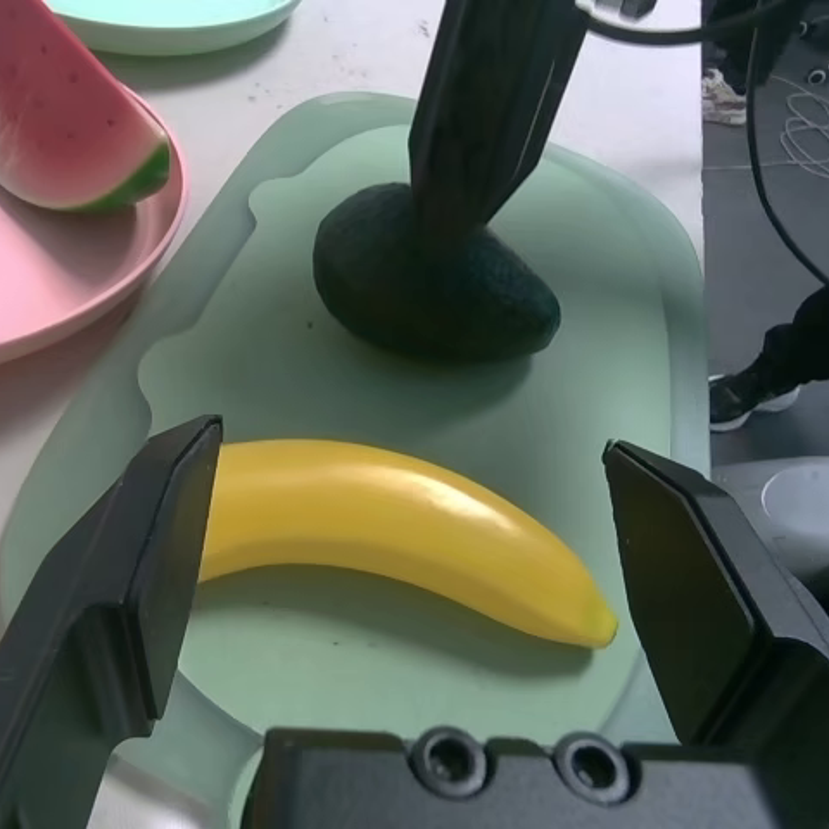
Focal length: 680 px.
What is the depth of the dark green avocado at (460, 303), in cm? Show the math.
Real size ≈ 9.3 cm
Edges: (319, 225), (540, 348)
Size in pixels = √((540 − 319)² + (348 − 225)²) = 253 px
Depth = focal length × real size / size in pixels = 680 × 9.3 / 253 = 25.0 cm
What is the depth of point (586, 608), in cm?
19.2
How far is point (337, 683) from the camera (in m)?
0.187
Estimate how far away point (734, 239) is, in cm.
180.0
